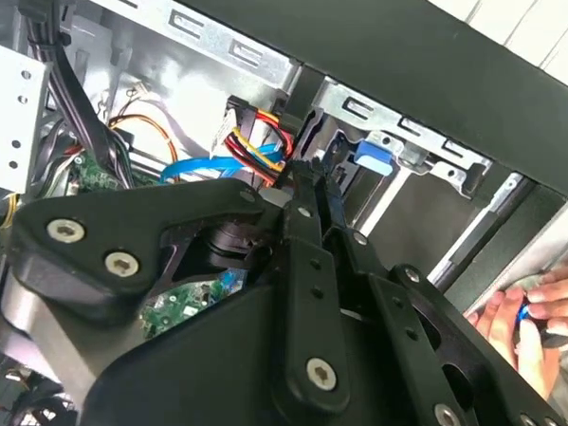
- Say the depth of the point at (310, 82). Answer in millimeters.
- 140 mm.
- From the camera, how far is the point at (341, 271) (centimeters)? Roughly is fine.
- 12 cm or so.
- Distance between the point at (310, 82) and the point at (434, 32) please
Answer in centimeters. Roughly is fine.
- It comes to 5 cm.
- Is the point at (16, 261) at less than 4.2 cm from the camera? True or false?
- false
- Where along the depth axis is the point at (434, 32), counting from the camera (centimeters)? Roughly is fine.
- I'd say 13 cm.
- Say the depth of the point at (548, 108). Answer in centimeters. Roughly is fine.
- Depth: 14 cm.
